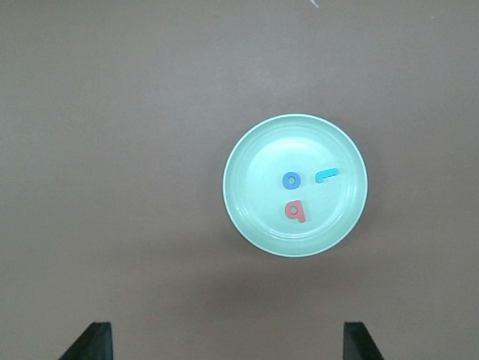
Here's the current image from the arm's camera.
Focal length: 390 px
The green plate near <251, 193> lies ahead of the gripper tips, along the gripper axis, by 0.395 meters.
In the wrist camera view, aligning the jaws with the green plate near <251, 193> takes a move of 0.006 meters to the right and 0.012 meters up.
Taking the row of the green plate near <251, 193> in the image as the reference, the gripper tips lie below it.
